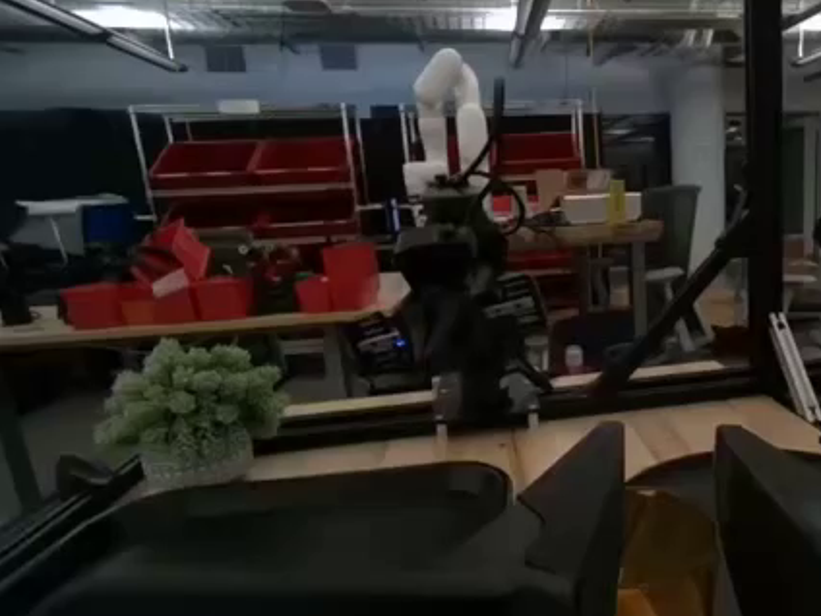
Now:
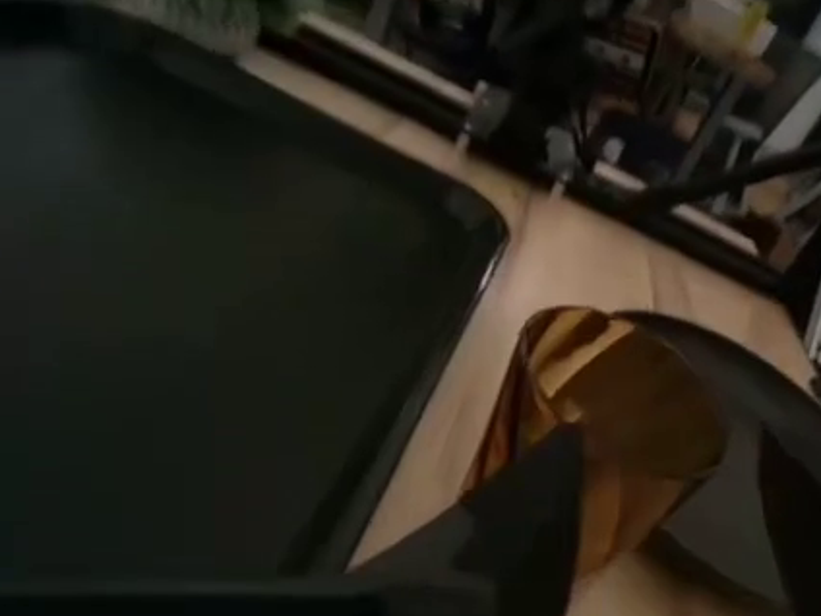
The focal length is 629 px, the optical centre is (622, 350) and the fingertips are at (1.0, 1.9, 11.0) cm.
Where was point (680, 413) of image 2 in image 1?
[684, 525]
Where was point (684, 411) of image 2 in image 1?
[690, 526]
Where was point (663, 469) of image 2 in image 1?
[678, 572]
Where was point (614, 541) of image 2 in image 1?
out of view
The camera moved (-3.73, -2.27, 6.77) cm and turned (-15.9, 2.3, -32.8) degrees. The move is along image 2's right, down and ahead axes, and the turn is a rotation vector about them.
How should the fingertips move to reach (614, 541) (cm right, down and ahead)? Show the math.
Match in image 1: out of view, so can't triangulate
Depth ~ 23.6 cm
Right of the camera = (x - centre x) * depth / focal length = (614 - 622) * 23.6 / 629 = -0.3 cm
Down from the camera = (y - centre y) * depth / focal length = (541 - 350) * 23.6 / 629 = 7.2 cm
From the fingertips = (right, down, depth) - fingertips = (-0.3, 7.2, 23.6) - (1.0, 1.9, 11.0) = (-1.3, 5.3, 12.6) cm
Would closing now pinch that exact spot? no
